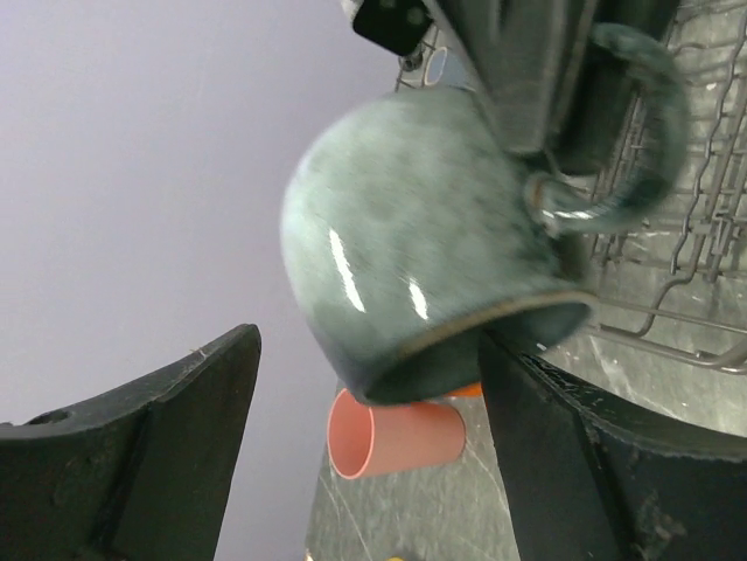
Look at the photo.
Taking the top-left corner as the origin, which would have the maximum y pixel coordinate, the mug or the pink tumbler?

The pink tumbler.

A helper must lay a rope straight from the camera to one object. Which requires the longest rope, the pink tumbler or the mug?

The pink tumbler.

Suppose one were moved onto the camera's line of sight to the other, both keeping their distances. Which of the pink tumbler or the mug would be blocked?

The pink tumbler.

